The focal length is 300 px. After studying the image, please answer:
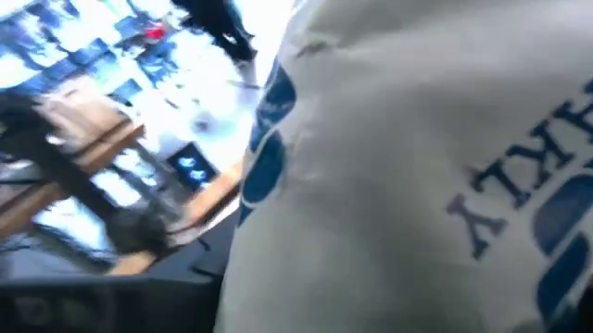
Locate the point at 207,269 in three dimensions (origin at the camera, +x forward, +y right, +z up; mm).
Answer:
(59, -17, -20)

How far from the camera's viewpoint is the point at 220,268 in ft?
0.198

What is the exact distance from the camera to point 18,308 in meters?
0.035

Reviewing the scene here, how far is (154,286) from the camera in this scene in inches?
1.37

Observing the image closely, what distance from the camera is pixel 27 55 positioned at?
2.142 meters

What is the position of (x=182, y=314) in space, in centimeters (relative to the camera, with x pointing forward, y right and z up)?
(4.2, -1.6, -2.1)

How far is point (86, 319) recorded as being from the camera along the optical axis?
0.117 feet

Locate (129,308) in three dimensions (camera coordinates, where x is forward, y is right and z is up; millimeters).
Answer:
(35, -20, -17)

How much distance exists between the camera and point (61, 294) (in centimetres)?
3.4

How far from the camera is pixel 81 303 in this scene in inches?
1.37

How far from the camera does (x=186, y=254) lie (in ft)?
0.215

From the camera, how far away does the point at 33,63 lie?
2.144 metres
